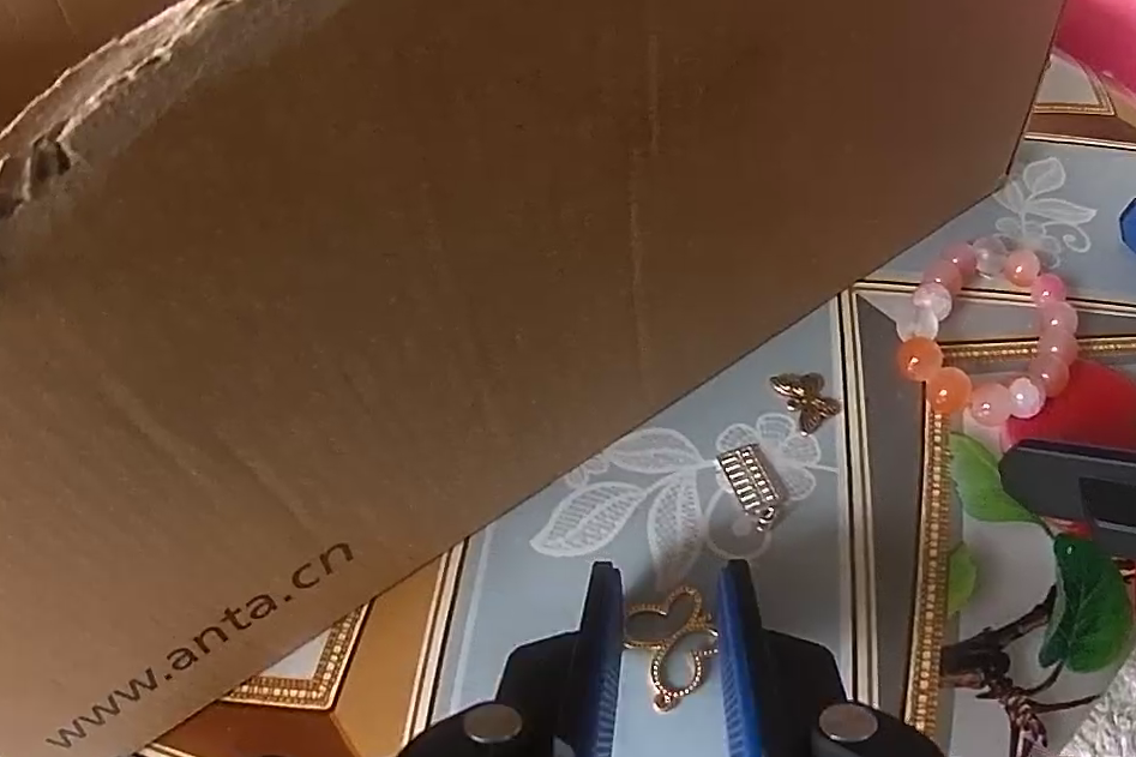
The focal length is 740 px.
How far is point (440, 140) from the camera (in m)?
0.08
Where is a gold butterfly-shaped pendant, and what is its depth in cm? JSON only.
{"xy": [801, 396], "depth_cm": 16.0}
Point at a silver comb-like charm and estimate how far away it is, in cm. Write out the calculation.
Position in the image: (741, 467)
Opposite edges: (732, 448), (777, 520)
Size in pixels = √((777 − 732)² + (520 − 448)²) = 85 px
Physical size ≈ 1.8 cm
Depth = focal length × physical size ÷ size in pixels = 740 × 1.8 ÷ 85 = 15.7 cm
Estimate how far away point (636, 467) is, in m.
0.15
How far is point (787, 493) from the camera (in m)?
0.15
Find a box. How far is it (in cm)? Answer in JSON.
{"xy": [295, 250], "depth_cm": 7.3}
